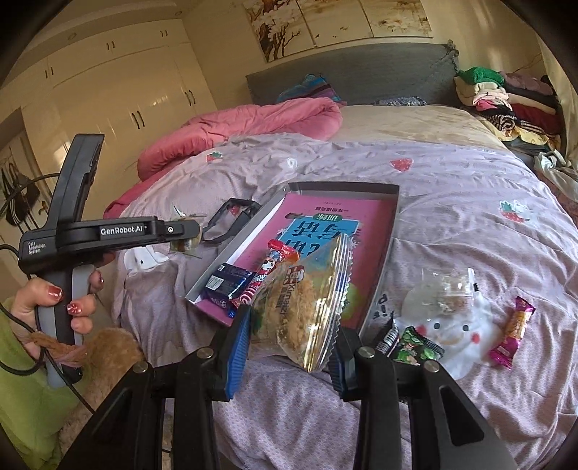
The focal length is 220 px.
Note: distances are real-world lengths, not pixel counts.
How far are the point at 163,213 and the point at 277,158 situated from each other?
33.3 cm

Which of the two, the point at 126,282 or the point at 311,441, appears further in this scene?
the point at 126,282

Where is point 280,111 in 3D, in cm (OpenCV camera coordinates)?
(-2.6, -65.7, 88.5)

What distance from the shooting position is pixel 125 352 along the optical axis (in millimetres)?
263

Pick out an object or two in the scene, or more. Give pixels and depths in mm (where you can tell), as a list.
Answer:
- green-and-black packet [415,349]: 159 mm
- blue wrapped bar [226,283]: 279 mm
- clear crumpled packet [443,289]
- pink-and-orange bar [513,330]
- red-and-white striped candy stick [267,275]

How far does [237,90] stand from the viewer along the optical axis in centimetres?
218.1

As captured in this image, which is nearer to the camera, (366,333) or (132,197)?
(366,333)

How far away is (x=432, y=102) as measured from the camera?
48.29 inches

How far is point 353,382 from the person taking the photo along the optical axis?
66mm

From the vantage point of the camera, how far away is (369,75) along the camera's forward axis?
1.367 m

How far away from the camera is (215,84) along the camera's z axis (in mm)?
2210

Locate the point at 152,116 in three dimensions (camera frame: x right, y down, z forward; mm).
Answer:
(-1470, -1495, 1763)

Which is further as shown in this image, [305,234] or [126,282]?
[126,282]

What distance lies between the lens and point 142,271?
1.298 feet

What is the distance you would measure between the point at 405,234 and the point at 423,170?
23.4cm

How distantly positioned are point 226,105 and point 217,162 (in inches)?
101.10

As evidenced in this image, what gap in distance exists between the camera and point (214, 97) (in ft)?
7.734

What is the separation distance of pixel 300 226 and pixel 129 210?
0.389m
